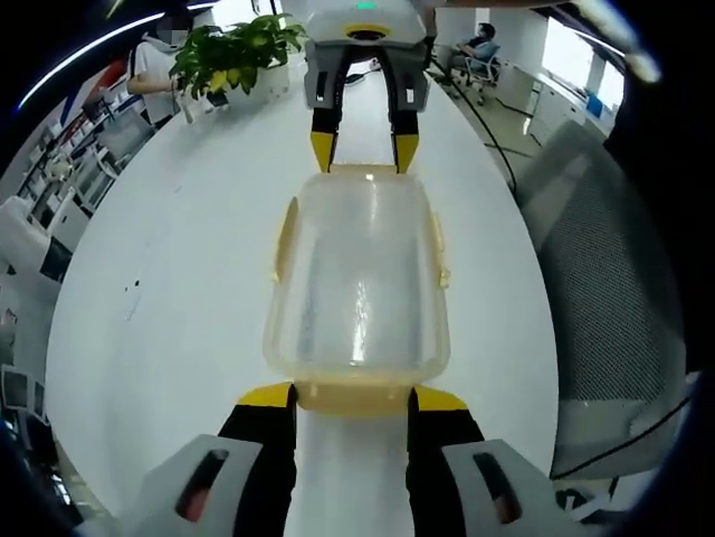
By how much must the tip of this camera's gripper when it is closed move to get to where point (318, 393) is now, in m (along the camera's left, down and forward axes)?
(0.016, 0.008, -0.016)

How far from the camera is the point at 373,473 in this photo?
6.16 inches

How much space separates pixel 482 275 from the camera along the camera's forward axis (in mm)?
239

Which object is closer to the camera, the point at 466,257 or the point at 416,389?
the point at 416,389

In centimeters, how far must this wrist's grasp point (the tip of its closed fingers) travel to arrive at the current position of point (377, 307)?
6.6

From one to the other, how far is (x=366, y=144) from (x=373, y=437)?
1.353 feet

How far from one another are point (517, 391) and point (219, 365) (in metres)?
0.312

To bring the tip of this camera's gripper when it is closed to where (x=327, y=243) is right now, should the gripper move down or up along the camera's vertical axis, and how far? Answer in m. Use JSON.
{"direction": "up", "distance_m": 0.079}

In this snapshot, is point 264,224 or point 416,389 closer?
point 416,389

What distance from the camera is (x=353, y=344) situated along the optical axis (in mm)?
170

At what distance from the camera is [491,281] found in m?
0.235

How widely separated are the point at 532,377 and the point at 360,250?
226mm

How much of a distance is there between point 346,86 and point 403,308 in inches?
27.16

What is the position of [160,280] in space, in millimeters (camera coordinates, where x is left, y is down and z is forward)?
(289, 5, 263)

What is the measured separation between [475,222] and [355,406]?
266mm

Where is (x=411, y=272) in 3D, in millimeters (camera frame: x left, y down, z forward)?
(-47, -3, 193)

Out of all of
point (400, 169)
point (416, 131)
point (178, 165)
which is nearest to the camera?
point (416, 131)

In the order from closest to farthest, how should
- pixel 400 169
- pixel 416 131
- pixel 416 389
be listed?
pixel 416 389
pixel 416 131
pixel 400 169

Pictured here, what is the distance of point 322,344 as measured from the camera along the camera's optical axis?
0.558 feet

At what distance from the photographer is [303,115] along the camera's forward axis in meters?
0.443

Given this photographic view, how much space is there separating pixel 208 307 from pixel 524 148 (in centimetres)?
286.6

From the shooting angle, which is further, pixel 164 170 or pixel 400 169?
pixel 164 170

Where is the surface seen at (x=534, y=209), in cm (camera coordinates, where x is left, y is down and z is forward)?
(-28.0, -10.4, 27.9)

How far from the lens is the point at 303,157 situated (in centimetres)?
35.5

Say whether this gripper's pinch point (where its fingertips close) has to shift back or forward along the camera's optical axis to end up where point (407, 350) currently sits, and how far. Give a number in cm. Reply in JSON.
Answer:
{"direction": "forward", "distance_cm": 4.0}

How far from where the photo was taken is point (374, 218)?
0.213 m

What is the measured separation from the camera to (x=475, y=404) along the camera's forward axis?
179 millimetres
